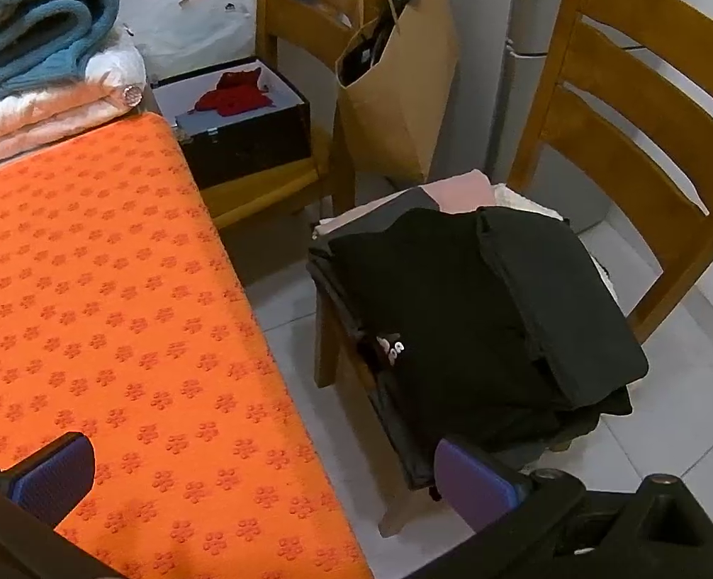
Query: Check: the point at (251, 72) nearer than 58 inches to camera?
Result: yes
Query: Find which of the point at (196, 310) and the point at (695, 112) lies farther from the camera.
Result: the point at (695, 112)
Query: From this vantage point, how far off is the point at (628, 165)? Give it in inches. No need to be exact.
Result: roughly 27 inches
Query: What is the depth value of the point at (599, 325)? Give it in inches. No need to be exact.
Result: roughly 24 inches
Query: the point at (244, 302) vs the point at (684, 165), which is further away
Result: the point at (684, 165)
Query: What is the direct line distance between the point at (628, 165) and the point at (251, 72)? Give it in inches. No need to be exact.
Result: roughly 29 inches
